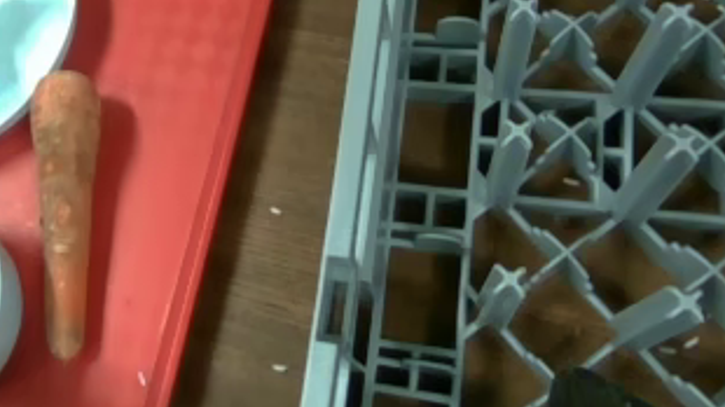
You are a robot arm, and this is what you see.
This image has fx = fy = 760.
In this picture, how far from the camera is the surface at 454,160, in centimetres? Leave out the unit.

37.4

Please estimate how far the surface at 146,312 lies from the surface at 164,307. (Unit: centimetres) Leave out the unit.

1.0

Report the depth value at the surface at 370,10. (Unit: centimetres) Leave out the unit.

29.3

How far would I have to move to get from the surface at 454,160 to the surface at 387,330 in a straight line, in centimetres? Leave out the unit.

8.6

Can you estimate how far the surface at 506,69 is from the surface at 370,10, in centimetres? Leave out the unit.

7.5

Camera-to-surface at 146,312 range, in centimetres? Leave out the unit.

36.6

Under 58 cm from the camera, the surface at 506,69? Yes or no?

Yes.

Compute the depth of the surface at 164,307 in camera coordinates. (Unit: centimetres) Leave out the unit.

36.7

